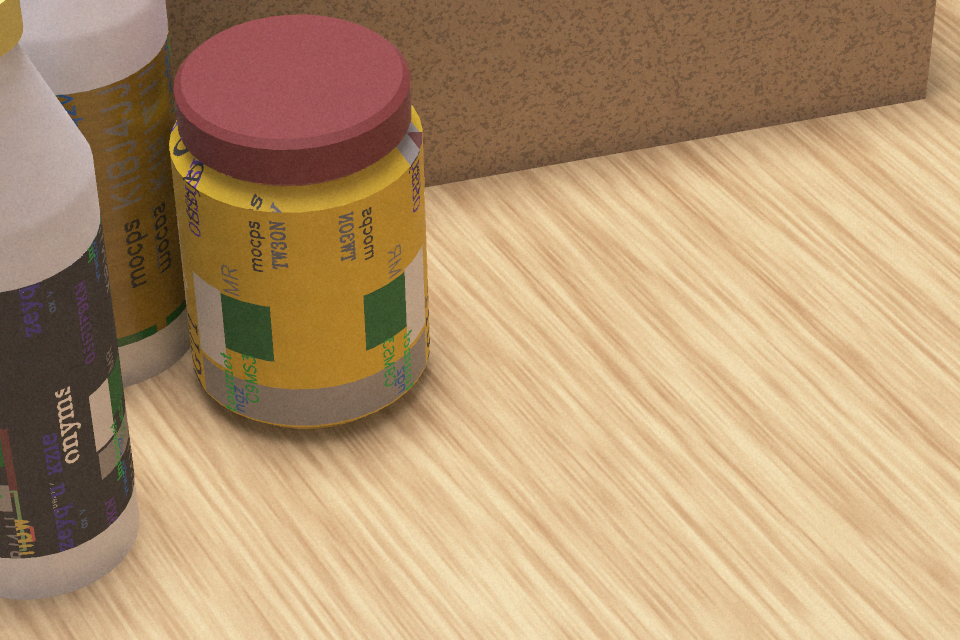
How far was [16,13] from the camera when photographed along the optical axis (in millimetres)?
613

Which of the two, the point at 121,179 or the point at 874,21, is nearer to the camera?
the point at 121,179

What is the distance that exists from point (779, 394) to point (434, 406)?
9.7 cm

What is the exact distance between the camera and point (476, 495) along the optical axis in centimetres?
72.6

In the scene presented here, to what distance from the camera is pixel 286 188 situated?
2.277 feet

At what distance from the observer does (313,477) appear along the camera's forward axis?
0.733m

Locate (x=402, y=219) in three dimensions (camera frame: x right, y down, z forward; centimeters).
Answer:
(-2.1, -2.7, 71.4)

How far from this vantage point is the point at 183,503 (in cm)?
72.6

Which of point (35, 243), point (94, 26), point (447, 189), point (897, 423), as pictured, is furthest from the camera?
point (447, 189)

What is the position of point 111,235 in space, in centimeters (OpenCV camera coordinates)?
(-10.0, -2.3, 73.0)

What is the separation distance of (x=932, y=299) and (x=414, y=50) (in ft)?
0.560

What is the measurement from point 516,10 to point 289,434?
0.152m

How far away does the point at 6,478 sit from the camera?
0.671 meters

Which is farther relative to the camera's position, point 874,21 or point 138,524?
point 874,21

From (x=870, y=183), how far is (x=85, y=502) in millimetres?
282

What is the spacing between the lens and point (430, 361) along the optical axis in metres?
0.770

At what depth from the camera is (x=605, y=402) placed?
2.478 feet
